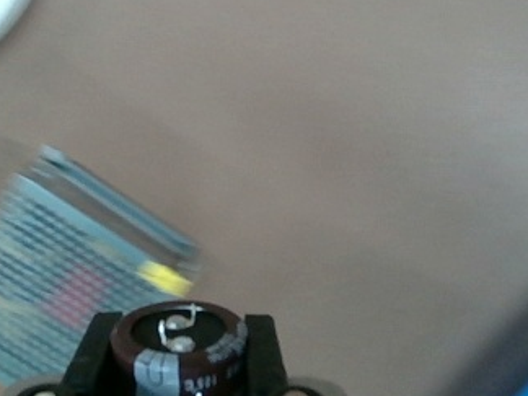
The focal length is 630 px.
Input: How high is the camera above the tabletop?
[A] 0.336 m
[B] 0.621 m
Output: [A]
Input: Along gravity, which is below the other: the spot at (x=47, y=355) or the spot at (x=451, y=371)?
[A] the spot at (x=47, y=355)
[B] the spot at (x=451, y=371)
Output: [B]
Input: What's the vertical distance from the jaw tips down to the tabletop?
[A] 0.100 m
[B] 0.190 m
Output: [B]
